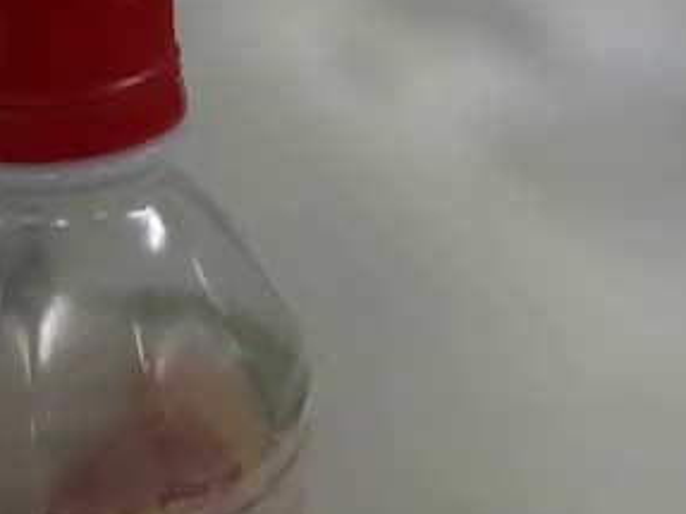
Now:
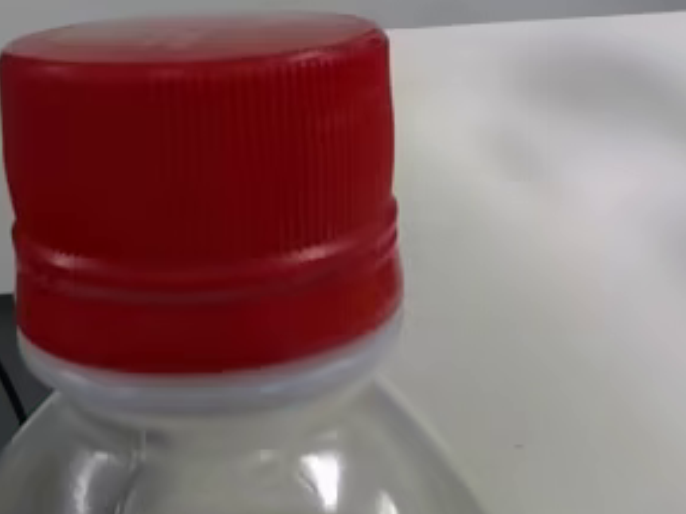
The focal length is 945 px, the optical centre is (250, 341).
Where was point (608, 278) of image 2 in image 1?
[422, 166]
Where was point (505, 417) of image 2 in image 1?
[323, 282]
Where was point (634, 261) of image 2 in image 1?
[446, 152]
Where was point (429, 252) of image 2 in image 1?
[264, 144]
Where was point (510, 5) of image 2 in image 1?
out of view
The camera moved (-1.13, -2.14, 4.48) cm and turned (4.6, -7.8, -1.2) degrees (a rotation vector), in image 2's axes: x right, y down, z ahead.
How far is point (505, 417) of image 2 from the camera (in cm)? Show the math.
In image 1: (323, 282)
Lens distortion: small
Corrected for the turn = (323, 282) rotated by (-4.6, 7.8, 1.2) degrees = (455, 361)
Parallax in y = 361 - 417 = -56 px
Pixels from centre = 361 - 341 = 20 px
Depth = (focal length · move down - pixels from centre · move ahead) / parallax = (945 · (-2.14) - 20 · 4.48) / (-56) = (-2022.3 - 89.6) / (-56) = -2111.9 / (-56) = 37.7 cm
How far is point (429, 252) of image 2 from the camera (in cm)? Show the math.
In image 1: (264, 144)
Lens distortion: small
Corrected for the turn = (264, 144) rotated by (-4.6, 7.8, 1.2) degrees = (396, 222)
Parallax in x = 396 - 429 = -33 px
Pixels from centre = 396 - 250 = 146 px
Depth = (focal length · move right - pixels from centre · move ahead) / parallax = (945 · (-1.13) - 146 · 4.48) / (-33) = (-1067.85 - 654.08) / (-33) = -1721.93 / (-33) = 52.2 cm
